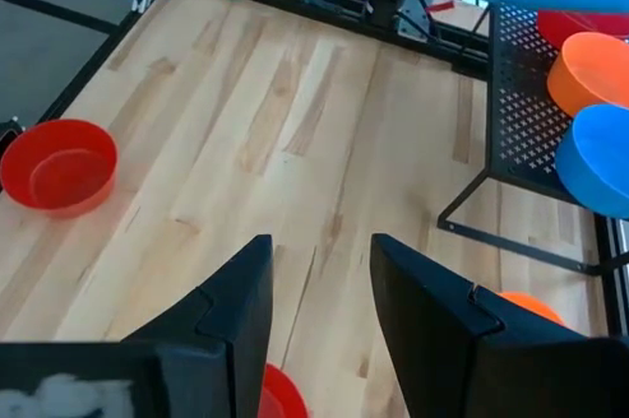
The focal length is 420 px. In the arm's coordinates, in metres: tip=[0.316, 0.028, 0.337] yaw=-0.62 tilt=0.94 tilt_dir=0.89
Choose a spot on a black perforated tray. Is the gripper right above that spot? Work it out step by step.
Black perforated tray: at (527, 122)
Spot straight below the gripper: (267, 401)
Offset right in the picture ≈ 0.270 m
Offset up in the picture ≈ 0.265 m
Picture right, in the arm's axes = (cos(yaw), sin(yaw)) = (cos(-0.62), sin(-0.62)) = (0.814, -0.581)
Picture up, in the arm's axes = (-sin(yaw), cos(yaw)) = (0.581, 0.814)
Move = offset right * picture right + offset up * picture up = 0.270 * (0.814, -0.581) + 0.265 * (0.581, 0.814) = (0.374, 0.059) m
Target = tip + move = (0.316, 0.028) + (0.374, 0.059) = (0.690, 0.087) m
Distance to move = sqrt(0.374^2 + 0.059^2) = 0.379 m
Lined up (within 0.02 m)? 0.379 >= 0.02, so no
